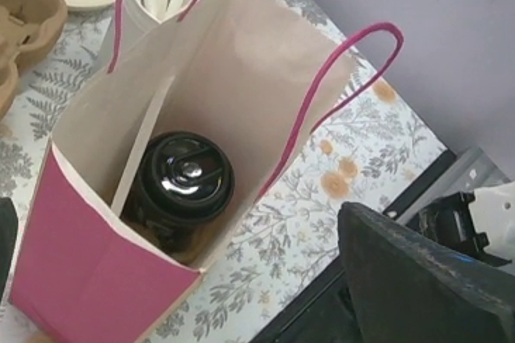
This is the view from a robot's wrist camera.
Along the approach direction, how far is the bag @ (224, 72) past the fingertips? In centimeters, please.

26.2 centimeters.

left or right of the gripper, the bag?

Right.

What's the forward offset of the black lid @ (186, 170) from the fingertips along the tool axis? In centimeters, please.

20.6 centimeters.

